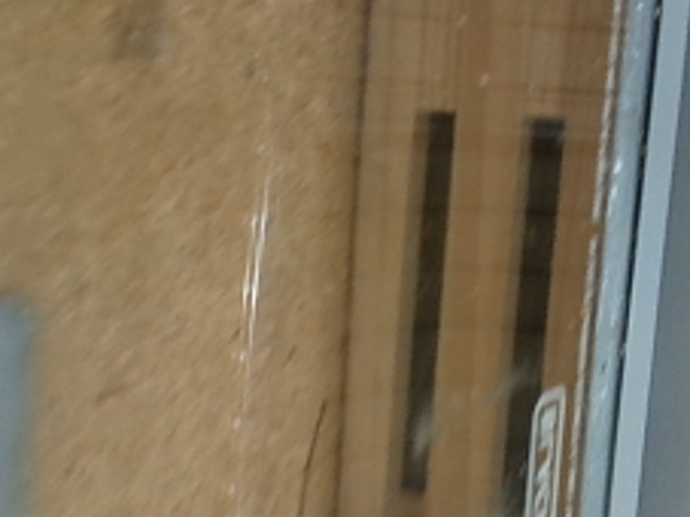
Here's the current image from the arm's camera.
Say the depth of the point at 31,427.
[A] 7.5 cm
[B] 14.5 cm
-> [B] 14.5 cm
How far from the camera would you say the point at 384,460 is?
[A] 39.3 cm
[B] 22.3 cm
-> [B] 22.3 cm
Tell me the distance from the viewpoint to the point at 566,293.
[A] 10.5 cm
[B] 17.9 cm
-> [B] 17.9 cm
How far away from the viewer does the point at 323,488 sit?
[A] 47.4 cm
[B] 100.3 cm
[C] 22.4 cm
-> [C] 22.4 cm
